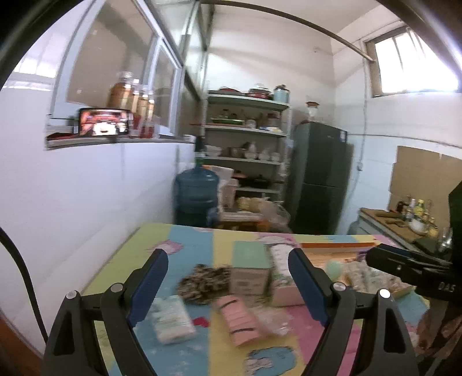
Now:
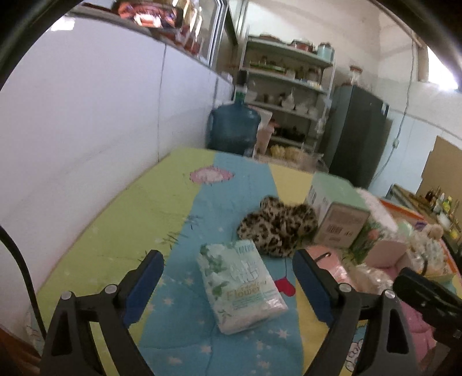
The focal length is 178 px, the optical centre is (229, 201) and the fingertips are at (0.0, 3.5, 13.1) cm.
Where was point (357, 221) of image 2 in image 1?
[260, 276]
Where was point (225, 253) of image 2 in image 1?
[161, 302]
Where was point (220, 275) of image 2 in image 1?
[157, 313]
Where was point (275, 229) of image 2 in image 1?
[198, 287]
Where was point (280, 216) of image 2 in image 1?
[201, 278]
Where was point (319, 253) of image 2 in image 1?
[226, 302]
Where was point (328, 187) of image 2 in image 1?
[236, 254]
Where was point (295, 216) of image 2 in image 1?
[214, 277]
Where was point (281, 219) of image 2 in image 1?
[200, 281]
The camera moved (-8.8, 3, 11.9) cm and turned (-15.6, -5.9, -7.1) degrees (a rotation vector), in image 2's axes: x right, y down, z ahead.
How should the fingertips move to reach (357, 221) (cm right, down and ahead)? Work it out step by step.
Same point in image 1: (260, 276)
Lens distortion: too large to triangulate
Depth by eye ≈ 17.6 cm
Right of the camera ≈ 15.8 cm
Down from the camera ≈ 2.4 cm
From the fingertips = (right, down, depth) - fingertips = (15.8, 2.4, 17.6) - (0.0, 3.5, 13.1) = (15.8, -1.1, 4.5) cm
Would the fingertips close on that exact spot? no
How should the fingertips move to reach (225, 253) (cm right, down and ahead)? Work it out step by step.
Same point in image 1: (161, 302)
Lens distortion: too large to triangulate
Depth by eye ≈ 14.4 cm
Right of the camera = (x - centre x) · depth / focal length = (225 - 229) · 14.4 / 178 = -0.3 cm
Down from the camera = (y - centre y) · depth / focal length = (253 - 201) · 14.4 / 178 = 4.2 cm
From the fingertips = (right, down, depth) - fingertips = (-0.3, 4.2, 14.4) - (0.0, 3.5, 13.1) = (-0.3, 0.7, 1.3) cm
Would the fingertips close on that exact spot? maybe
